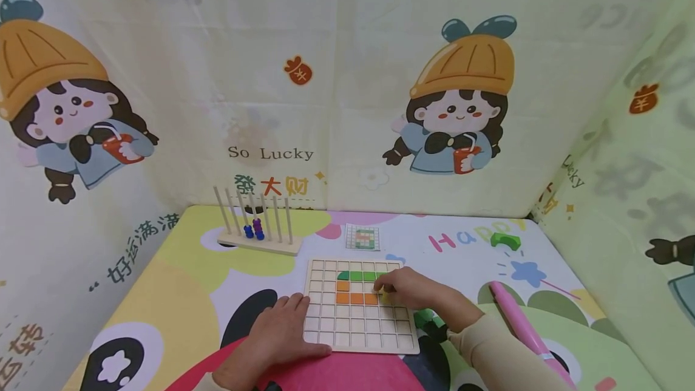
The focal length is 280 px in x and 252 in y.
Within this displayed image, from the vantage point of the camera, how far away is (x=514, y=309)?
22.15 inches

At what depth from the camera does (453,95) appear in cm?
62.1

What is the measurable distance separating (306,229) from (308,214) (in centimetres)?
7.1

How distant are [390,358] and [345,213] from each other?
417mm

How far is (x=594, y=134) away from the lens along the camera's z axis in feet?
2.207

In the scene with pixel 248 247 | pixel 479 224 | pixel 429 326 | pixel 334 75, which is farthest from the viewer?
pixel 479 224

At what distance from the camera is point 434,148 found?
698 mm

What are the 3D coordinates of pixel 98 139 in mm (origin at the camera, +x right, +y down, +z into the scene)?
(-565, -141, 619)

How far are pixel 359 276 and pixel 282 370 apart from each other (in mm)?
246

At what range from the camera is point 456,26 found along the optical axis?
544 mm

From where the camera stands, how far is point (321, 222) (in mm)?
768

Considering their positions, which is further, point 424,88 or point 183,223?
point 183,223

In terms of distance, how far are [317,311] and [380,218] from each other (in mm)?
344

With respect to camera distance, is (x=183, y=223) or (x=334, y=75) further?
(x=183, y=223)

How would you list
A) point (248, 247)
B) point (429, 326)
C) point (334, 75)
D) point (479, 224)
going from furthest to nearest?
point (479, 224) > point (248, 247) > point (334, 75) > point (429, 326)

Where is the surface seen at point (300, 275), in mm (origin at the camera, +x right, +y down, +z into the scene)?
(-106, 199, 623)

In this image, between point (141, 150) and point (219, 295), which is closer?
point (219, 295)

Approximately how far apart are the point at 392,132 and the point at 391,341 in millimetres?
495

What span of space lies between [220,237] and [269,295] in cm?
22.3

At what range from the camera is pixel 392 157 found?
2.358 feet

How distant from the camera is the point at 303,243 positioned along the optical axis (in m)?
0.697

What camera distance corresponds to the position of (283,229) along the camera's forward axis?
66.3cm

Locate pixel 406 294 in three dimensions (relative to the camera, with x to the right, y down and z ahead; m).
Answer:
(0.102, 0.192, 0.489)
